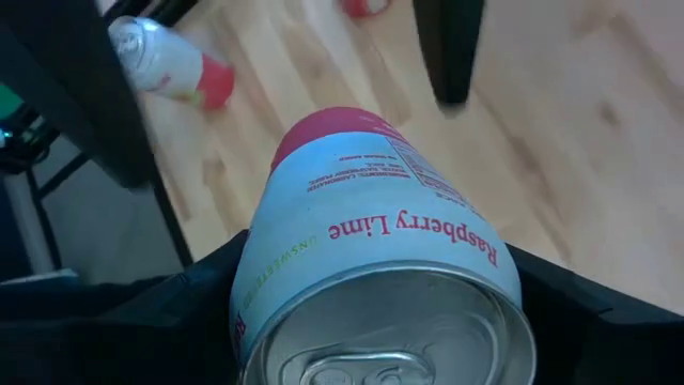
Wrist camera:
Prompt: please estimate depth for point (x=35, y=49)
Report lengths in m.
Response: Around 0.070 metres

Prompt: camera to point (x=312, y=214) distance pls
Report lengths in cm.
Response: Around 6.8 centimetres

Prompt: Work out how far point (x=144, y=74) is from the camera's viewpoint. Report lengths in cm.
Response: Around 32.0 centimetres

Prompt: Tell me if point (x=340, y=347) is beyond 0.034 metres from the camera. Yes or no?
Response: Yes

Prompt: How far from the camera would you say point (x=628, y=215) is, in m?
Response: Around 0.272 metres

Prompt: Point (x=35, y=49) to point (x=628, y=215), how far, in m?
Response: Around 0.356 metres

